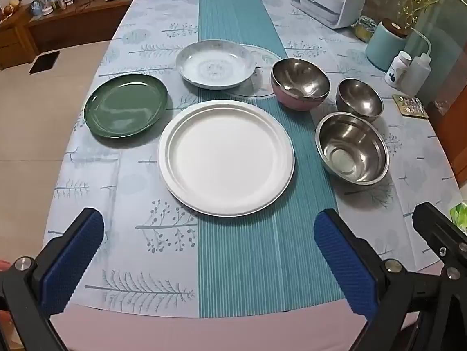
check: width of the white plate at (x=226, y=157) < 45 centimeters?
Yes.
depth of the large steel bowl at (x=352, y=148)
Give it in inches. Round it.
17 inches.
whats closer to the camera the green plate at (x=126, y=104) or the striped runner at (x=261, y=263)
The striped runner.
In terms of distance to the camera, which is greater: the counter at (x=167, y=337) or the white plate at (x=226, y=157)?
The white plate.
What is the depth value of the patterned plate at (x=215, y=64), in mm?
561 millimeters.
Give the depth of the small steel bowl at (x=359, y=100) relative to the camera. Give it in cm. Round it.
46 centimeters.
